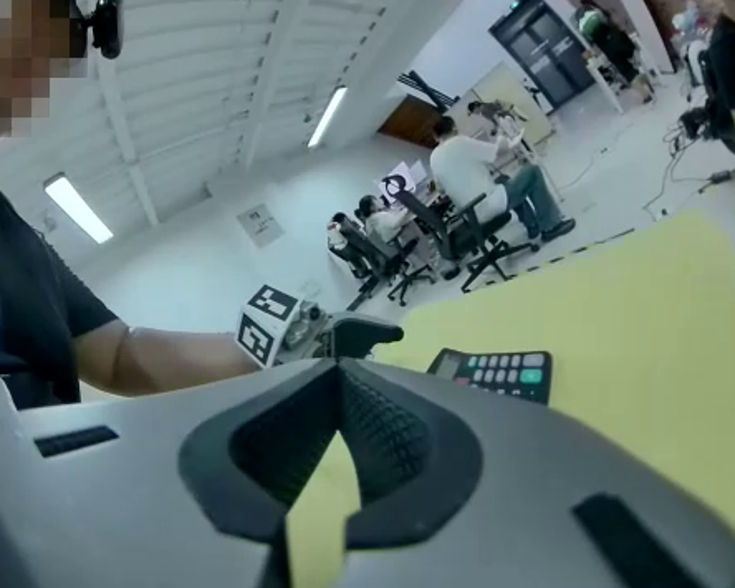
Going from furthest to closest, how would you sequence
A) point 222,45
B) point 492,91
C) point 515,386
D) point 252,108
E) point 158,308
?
point 492,91
point 158,308
point 252,108
point 222,45
point 515,386

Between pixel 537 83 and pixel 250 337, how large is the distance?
842.2cm

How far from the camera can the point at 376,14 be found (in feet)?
6.099

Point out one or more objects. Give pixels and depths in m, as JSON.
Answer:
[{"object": "calculator", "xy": [494, 373], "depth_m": 0.289}]

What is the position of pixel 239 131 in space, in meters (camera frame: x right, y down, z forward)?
(-1.630, -2.041, 2.497)

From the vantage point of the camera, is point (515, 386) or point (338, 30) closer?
point (515, 386)

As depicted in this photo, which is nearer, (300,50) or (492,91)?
(300,50)

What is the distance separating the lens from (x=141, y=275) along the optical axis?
7.986ft

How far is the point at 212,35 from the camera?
1059 mm

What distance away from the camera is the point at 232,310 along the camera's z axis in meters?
2.993

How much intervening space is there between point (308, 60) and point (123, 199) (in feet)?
9.079

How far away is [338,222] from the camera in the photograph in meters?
2.598

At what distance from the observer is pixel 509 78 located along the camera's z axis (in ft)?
11.050

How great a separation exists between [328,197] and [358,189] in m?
0.679

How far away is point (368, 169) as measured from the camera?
4.534 metres

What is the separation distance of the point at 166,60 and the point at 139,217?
2.264 m

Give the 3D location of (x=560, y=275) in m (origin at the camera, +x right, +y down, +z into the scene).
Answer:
(0.316, -0.017, 0.366)

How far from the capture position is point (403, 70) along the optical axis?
2.937m
